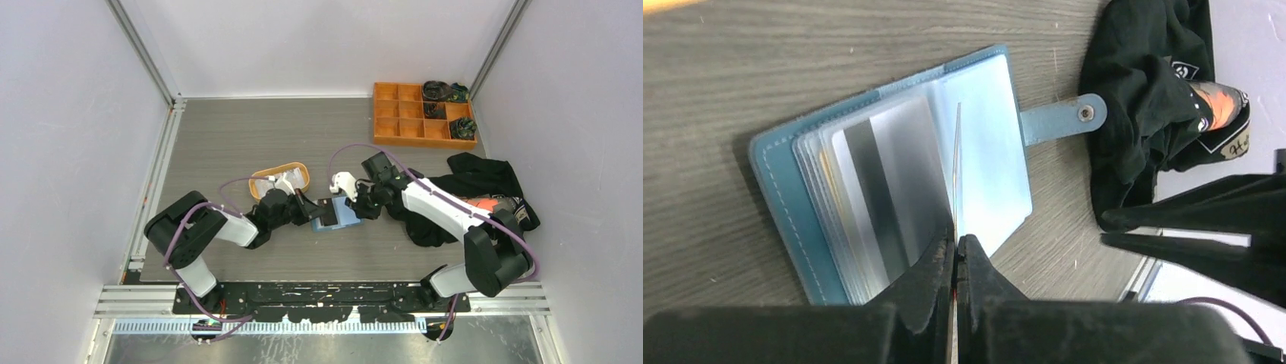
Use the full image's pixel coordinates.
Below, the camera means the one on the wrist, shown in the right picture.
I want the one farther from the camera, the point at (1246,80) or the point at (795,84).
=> point at (1246,80)
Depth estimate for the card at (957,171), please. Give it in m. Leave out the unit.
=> 0.188
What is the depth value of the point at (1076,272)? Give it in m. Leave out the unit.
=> 0.358
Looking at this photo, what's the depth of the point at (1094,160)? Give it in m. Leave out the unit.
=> 0.362
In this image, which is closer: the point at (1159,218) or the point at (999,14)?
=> point at (1159,218)
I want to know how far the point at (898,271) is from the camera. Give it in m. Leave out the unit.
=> 0.155
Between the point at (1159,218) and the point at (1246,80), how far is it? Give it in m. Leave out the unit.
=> 0.510
